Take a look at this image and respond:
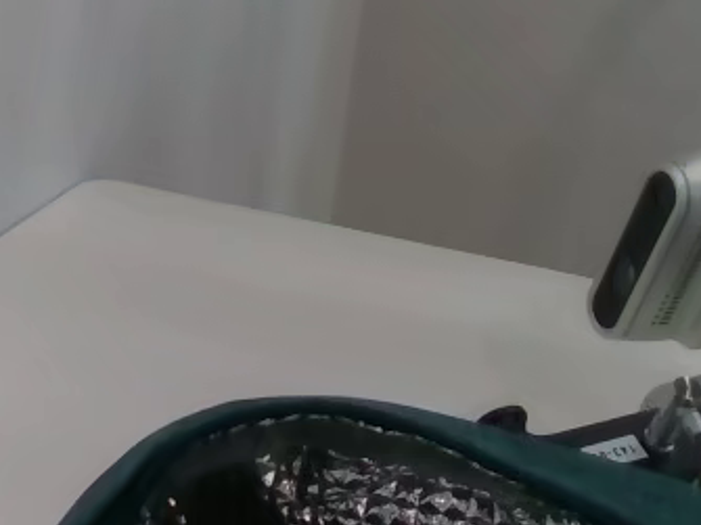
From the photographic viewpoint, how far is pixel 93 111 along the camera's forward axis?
877 mm

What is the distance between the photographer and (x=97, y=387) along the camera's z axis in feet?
2.09

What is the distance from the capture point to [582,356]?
2.529ft

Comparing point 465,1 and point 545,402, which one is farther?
point 465,1

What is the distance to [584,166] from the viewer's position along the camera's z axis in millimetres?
1847

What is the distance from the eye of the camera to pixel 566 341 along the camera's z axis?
2.583 feet

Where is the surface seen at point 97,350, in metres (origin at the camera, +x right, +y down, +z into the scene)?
(-0.135, 0.047, 0.672)

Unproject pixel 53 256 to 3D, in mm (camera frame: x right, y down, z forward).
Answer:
(-183, -4, 775)

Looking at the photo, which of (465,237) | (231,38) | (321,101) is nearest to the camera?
(231,38)

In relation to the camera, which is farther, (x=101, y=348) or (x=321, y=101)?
(x=321, y=101)

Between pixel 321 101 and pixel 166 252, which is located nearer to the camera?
pixel 166 252

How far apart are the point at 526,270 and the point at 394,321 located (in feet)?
0.50

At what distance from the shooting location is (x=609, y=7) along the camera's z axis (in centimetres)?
175.9

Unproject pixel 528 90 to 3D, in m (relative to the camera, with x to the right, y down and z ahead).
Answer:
(0.251, -0.244, 1.821)

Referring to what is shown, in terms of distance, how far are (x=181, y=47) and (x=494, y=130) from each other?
0.89 metres

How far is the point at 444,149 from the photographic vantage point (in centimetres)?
187.5

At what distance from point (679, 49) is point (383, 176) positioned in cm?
44.9

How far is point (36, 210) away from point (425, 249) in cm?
27.1

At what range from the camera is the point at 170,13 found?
0.99m

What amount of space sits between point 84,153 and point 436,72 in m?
1.02

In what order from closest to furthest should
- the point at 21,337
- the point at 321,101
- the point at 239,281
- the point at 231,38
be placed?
the point at 21,337
the point at 239,281
the point at 231,38
the point at 321,101

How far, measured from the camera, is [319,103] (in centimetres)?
162.7

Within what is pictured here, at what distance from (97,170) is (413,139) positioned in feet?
3.32
